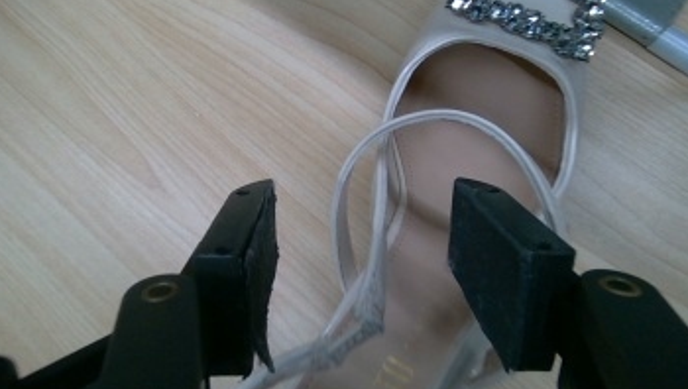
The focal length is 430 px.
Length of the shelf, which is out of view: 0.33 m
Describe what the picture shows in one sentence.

A pale strappy sandal with sparkling stones on its front strap lies on a light wood-grain surface, with a gripper's two dark jaws in the foreground.

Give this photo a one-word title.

Sandal

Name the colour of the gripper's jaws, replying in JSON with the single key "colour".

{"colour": "black"}

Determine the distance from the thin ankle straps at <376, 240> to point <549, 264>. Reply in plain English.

They're about 11.8 cm apart.

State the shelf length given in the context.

0.33 m

